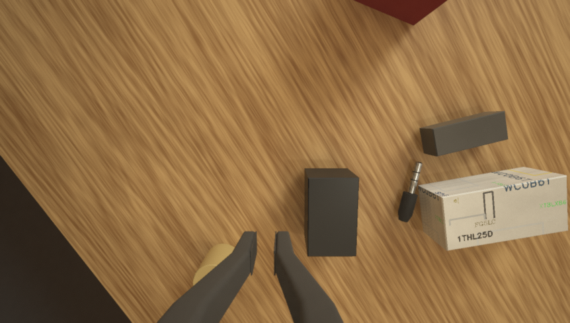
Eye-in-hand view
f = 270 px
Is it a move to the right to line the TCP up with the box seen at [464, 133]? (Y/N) Y
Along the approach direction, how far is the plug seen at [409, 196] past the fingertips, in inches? 3.8 inches in the pointing direction.
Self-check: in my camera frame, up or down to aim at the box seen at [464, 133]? Nudge it up.
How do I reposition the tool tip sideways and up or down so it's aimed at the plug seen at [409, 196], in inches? 4.8 inches right and 0.0 inches up, then it's aligned.
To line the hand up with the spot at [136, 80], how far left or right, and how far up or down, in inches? 4.8 inches left and 4.1 inches up, roughly.
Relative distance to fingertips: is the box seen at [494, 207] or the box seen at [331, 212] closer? Should be the box seen at [331, 212].
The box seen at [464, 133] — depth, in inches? Maybe 8.8 inches.
